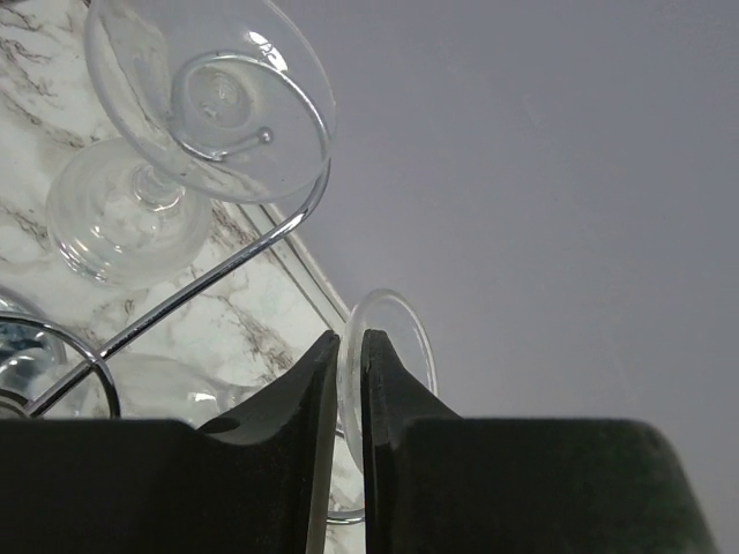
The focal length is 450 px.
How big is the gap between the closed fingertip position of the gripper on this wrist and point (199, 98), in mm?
85

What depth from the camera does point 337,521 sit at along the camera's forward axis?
1.782 ft

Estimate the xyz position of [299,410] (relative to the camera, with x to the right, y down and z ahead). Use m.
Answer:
(-0.013, 0.023, 0.082)

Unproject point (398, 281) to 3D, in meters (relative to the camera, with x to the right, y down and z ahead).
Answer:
(0.029, -0.002, 0.515)

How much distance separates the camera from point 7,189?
358 millimetres

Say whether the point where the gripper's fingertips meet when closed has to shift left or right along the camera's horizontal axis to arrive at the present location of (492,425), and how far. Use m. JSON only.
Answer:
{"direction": "right", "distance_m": 0.016}

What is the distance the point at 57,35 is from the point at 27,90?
61mm

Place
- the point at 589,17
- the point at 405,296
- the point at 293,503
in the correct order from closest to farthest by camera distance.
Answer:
the point at 293,503 → the point at 589,17 → the point at 405,296

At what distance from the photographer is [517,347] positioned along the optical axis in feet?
1.590

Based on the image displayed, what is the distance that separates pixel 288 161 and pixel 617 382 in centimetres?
42.4

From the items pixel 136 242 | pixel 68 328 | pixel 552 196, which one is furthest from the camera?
pixel 136 242

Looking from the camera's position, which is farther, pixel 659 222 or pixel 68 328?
pixel 68 328

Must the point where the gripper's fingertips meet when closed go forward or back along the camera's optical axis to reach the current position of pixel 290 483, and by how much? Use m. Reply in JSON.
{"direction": "back", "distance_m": 0.089}

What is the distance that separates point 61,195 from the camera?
1.258 feet

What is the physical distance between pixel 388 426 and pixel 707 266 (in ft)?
1.134

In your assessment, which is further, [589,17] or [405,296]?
[405,296]

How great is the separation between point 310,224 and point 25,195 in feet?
0.880

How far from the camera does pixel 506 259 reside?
414 millimetres

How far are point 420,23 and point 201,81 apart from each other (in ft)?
0.806

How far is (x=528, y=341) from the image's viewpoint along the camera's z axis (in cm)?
46.9

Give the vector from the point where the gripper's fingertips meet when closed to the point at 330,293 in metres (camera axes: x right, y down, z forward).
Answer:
(-0.048, -0.005, 0.431)

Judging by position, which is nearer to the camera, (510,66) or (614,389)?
(510,66)

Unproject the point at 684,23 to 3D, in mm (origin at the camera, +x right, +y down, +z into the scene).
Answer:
(169, -142, 245)

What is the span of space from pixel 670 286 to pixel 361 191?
0.280 metres

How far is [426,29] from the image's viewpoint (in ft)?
1.044

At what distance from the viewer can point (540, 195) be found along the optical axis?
13.97 inches

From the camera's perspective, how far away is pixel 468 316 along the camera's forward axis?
49.3cm
